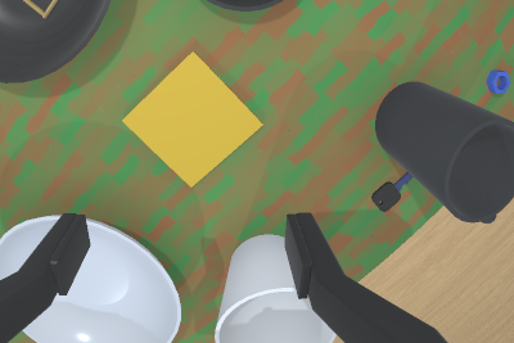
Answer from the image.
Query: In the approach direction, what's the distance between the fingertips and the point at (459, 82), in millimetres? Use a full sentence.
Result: Measured along the approach axis, the fingertips are short of the point at (459, 82) by 185 millimetres.
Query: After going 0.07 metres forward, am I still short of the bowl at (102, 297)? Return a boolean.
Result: True
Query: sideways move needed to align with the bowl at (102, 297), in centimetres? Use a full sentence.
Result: The lateral move that lines the hand up with the bowl at (102, 297) is 9.8 centimetres left.
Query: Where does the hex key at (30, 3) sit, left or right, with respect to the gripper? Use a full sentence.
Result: Compared with the jaws, the hex key at (30, 3) is off to the left.
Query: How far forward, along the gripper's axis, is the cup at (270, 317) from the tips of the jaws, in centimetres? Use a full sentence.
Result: Measured along the approach axis, the fingertips are short of the cup at (270, 317) by 14.8 centimetres.
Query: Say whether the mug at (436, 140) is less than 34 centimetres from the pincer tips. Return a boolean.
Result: True
